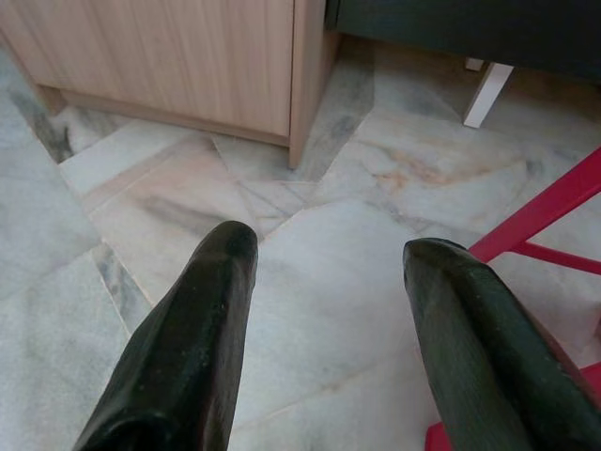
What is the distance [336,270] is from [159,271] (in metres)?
0.315

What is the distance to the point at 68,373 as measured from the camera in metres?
0.575

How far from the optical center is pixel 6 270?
658 mm

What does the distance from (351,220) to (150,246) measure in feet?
1.255

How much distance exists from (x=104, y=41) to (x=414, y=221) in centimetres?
65.2

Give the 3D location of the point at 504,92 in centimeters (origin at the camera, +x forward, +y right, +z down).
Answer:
(99.8, 52.8, -34.4)

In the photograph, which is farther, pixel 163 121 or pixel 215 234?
pixel 163 121

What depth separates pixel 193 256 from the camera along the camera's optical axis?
0.082 m

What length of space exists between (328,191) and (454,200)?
0.267 metres

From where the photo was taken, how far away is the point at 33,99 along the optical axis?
0.891 metres

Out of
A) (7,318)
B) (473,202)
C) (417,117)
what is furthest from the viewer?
(417,117)

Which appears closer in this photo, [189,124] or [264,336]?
[264,336]

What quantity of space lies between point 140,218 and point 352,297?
42.7 centimetres

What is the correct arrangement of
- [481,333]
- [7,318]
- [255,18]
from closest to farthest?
1. [481,333]
2. [255,18]
3. [7,318]

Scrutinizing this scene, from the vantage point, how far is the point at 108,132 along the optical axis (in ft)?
2.783

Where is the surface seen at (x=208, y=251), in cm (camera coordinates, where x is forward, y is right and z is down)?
(8.1, -2.0, 0.6)

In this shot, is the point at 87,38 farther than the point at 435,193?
No

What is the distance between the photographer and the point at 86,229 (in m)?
0.709

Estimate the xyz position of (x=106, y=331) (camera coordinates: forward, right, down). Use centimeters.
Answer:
(61.1, -31.8, 17.4)

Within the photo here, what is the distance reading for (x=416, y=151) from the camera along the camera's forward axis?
86.8 centimetres

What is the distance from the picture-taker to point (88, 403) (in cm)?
55.4

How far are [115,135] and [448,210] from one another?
2.423 feet

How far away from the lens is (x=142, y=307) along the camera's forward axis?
2.078 ft
